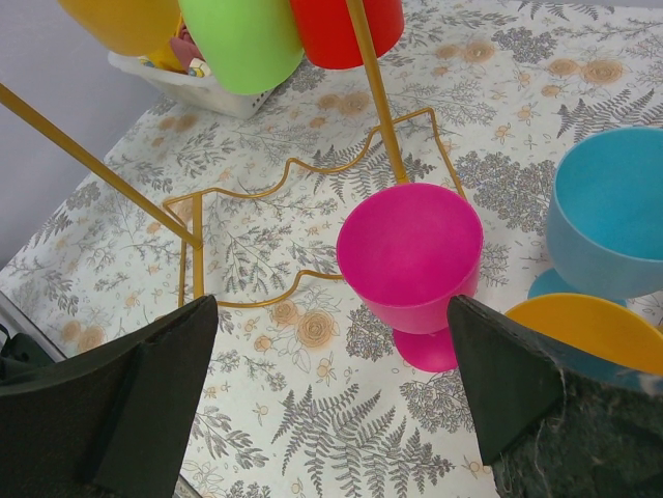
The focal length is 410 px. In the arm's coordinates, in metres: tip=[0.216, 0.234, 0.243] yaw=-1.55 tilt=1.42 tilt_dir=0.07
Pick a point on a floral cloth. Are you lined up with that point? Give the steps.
Floral cloth: pixel (314, 409)
Where the gripper would land if lowered vertically: (421, 411)
Gap right in the image ≈ -0.096 m
Gap up in the image ≈ 0.007 m
Image right, in the arm's axes = (cos(yaw), sin(yaw)) = (cos(-1.55), sin(-1.55)) = (0.021, -1.000)
Image up, in the arm's axes = (-sin(yaw), cos(yaw)) = (1.000, 0.021)
Move = gap right * image right + gap up * image up = -0.096 * (0.021, -1.000) + 0.007 * (1.000, 0.021) = (0.005, 0.096) m
New position = tip + move = (0.216, 0.234) + (0.005, 0.096) = (0.221, 0.330) m
Distance to move = sqrt(0.005^2 + 0.096^2) = 0.096 m
Lined up (within 0.02 m)? 0.096 >= 0.02, so no
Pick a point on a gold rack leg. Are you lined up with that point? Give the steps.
Gold rack leg: pixel (369, 47)
Where the gripper would land if lowered vertically: (421, 411)
Gap right in the image ≈ 0.013 m, after correcting for the viewing angle (in raw pixels, the point is left of the landing spot)
Gap up in the image ≈ 0.208 m
Image right, in the arm's axes = (cos(yaw), sin(yaw)) = (cos(-1.55), sin(-1.55)) = (0.021, -1.000)
Image up, in the arm's axes = (-sin(yaw), cos(yaw)) = (1.000, 0.021)
Move = gap right * image right + gap up * image up = 0.013 * (0.021, -1.000) + 0.208 * (1.000, 0.021) = (0.208, -0.009) m
New position = tip + move = (0.216, 0.234) + (0.208, -0.009) = (0.424, 0.225) m
Distance to move = sqrt(0.208^2 + (-0.009)^2) = 0.208 m
Lined up (within 0.02 m)? 0.208 >= 0.02, so no
